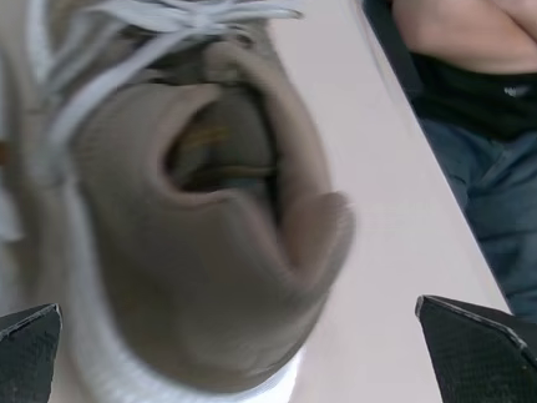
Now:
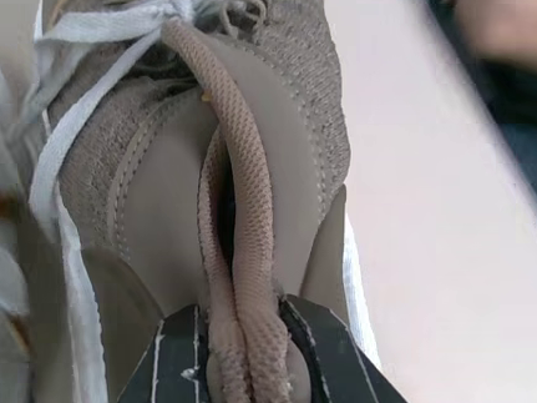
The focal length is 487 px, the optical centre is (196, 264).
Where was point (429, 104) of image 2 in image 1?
[370, 82]
